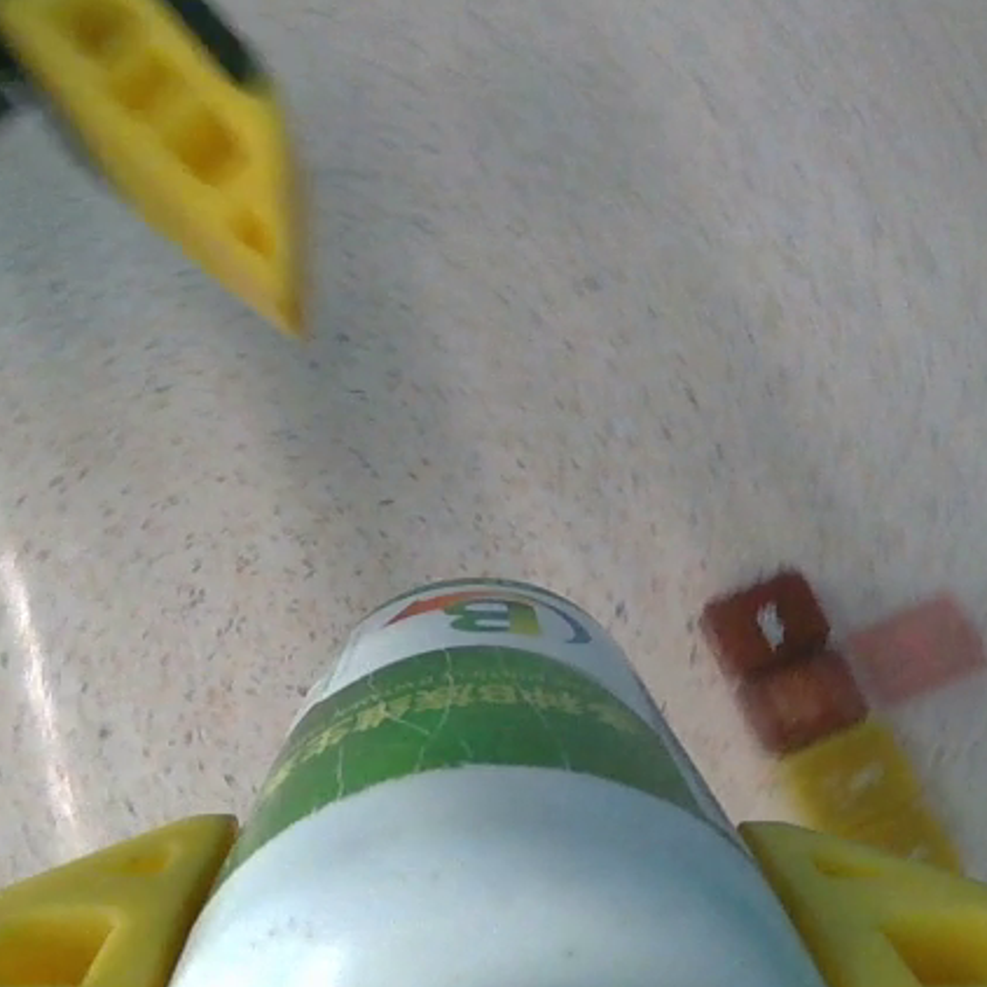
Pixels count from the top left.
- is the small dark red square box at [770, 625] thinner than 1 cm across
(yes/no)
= no
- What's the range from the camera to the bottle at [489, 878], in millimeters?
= 55
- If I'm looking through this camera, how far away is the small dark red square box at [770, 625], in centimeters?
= 31.4
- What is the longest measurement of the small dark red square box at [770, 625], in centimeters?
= 4.1
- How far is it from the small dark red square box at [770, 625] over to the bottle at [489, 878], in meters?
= 0.277
